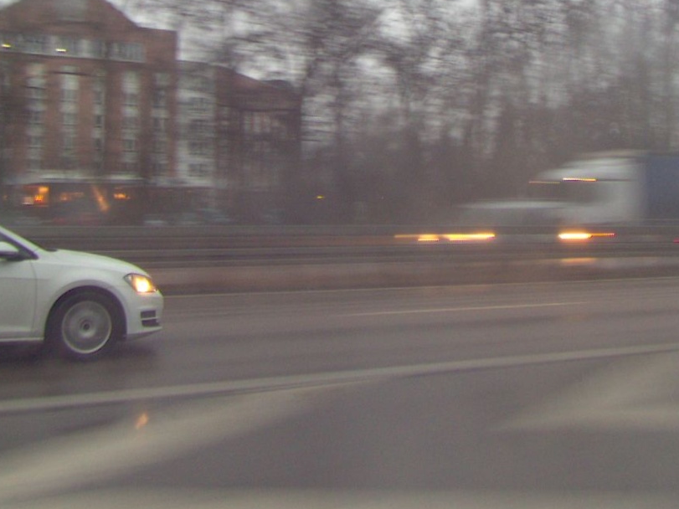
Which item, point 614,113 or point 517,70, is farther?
point 614,113

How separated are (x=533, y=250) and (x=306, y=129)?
1784 cm

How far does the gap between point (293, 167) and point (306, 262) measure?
2703cm

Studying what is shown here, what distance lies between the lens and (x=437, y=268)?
18706 mm

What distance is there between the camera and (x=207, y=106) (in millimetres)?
33838

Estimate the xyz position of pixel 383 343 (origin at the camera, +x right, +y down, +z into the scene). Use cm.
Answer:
(46, 90, 891)

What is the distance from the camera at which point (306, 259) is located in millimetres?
15975

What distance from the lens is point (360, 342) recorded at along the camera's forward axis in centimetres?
889

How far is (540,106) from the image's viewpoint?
42.5 meters

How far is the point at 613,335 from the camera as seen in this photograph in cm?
933

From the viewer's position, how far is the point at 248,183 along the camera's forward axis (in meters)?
35.8

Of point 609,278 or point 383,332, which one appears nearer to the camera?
point 383,332

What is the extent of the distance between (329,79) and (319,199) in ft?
33.8

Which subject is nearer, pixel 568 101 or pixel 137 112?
pixel 137 112

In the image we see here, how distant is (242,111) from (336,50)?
17.7 feet

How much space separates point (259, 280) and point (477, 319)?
6.52 meters

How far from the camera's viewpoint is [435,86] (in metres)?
37.4

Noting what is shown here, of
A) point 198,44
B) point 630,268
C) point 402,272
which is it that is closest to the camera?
point 402,272

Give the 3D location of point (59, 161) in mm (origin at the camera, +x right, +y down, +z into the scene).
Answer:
(-11328, -3630, 32761)

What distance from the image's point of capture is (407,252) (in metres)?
17.1

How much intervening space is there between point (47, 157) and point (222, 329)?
938 inches

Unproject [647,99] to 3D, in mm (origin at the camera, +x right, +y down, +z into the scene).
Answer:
(19889, -9701, 53552)

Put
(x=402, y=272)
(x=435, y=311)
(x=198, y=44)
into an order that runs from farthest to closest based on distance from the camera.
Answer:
(x=198, y=44) > (x=402, y=272) > (x=435, y=311)
